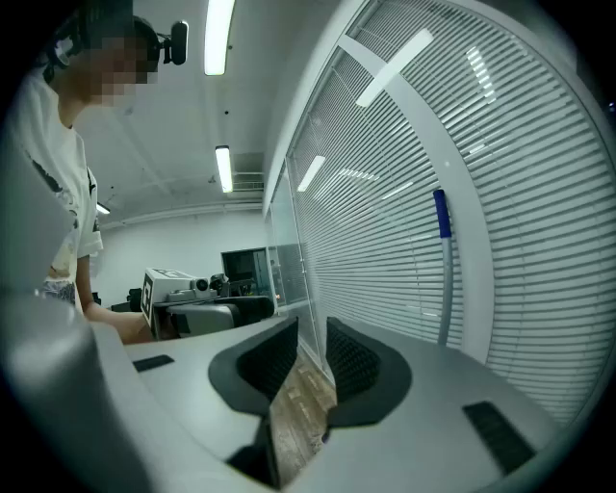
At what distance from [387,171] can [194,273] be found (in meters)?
4.415

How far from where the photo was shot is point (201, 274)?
10.750 ft

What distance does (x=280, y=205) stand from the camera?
2.061 metres

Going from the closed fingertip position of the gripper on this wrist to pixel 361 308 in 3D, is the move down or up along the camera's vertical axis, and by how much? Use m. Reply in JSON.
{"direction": "down", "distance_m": 0.284}

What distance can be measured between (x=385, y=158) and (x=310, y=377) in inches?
81.10

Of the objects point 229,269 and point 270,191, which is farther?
point 229,269

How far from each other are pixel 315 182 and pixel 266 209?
8.454ft

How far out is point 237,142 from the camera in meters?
2.483

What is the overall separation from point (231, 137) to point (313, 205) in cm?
273.9

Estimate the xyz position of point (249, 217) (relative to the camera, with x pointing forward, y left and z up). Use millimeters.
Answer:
(4022, 1790, 909)

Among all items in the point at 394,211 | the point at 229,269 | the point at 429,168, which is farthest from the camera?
the point at 229,269

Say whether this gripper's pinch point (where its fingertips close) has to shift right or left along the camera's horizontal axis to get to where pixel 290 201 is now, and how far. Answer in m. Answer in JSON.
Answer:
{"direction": "left", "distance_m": 0.231}

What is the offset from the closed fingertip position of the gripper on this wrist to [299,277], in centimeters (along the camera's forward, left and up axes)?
(152.1, 11.8, -28.6)

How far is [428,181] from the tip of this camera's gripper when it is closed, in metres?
0.533

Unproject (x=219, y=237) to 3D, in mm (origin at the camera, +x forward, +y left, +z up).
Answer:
(3621, 2508, 297)

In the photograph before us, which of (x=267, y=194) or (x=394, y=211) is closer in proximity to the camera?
(x=394, y=211)

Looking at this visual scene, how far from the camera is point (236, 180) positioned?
318.4 centimetres

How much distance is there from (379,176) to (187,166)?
387.9cm

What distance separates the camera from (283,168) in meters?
1.740

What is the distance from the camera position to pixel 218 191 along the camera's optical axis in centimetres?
354.9

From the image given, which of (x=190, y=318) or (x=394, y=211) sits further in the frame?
(x=394, y=211)

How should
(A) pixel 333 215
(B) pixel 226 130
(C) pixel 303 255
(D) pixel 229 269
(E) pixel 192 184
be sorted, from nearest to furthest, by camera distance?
1. (A) pixel 333 215
2. (C) pixel 303 255
3. (B) pixel 226 130
4. (E) pixel 192 184
5. (D) pixel 229 269

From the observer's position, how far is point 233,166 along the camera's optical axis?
3.093 metres

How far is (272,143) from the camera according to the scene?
2.117 metres

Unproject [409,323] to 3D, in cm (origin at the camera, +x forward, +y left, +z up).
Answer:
(48.2, -39.8, -30.3)

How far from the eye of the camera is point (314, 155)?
3.281 feet

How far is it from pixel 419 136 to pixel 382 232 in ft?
1.261
